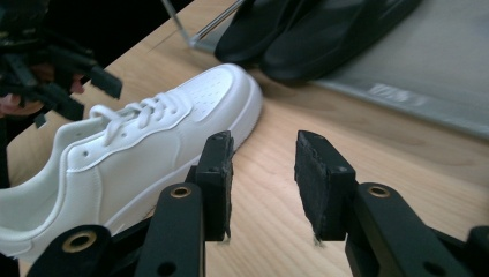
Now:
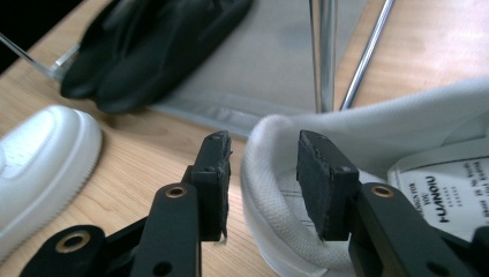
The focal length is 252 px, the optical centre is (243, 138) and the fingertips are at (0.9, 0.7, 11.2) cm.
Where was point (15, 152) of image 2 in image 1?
[199, 99]
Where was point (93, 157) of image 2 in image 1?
[255, 120]
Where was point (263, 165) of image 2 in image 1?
out of view
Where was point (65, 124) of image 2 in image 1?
[241, 81]
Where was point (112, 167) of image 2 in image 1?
[271, 134]
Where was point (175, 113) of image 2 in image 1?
[347, 91]
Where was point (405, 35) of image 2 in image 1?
out of view
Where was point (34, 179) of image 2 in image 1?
[213, 126]
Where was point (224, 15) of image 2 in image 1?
out of view
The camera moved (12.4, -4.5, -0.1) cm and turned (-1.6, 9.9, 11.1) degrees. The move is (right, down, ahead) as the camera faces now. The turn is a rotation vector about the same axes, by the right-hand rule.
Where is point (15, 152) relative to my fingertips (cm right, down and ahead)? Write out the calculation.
Match in image 1: (199, 99)
Lens distortion: small
Without the rotation = (199, 99) rotated by (1.6, -9.9, -11.1) degrees = (144, 104)
Parallax in x = 144 - 15 = 129 px
Pixels from centre = 144 - 243 = -99 px
Depth = (focal length · move right - pixels from centre · move ahead) / parallax = (252 · 12.4 - (-99) · (-0.1)) / 129 = (3124.8 - 9.9) / 129 = 3114.9 / 129 = 24.1 cm
Right of the camera ≈ -22.1 cm
Down from the camera ≈ 1.4 cm
Offset = (right, down, depth) - fingertips = (-22.1, 1.4, 24.1) - (0.9, 0.7, 11.2) = (-23.0, 0.7, 12.9) cm
Between the fingers? no
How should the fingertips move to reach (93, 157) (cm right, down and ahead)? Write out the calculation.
Match in image 1: (255, 120)
Lens distortion: small
Without the rotation = (255, 120) rotated by (1.6, -9.9, -11.1) degrees = (207, 115)
Parallax in x = 207 - 93 = 114 px
Pixels from centre = 207 - 243 = -36 px
Depth = (focal length · move right - pixels from centre · move ahead) / parallax = (252 · 12.4 - (-36) · (-0.1)) / 114 = (3124.8 - 3.6) / 114 = 3121.2 / 114 = 27.4 cm
Right of the camera ≈ -16.5 cm
Down from the camera ≈ 2.1 cm
Offset = (right, down, depth) - fingertips = (-16.5, 2.1, 27.4) - (0.9, 0.7, 11.2) = (-17.4, 1.4, 16.2) cm
Between the fingers? no
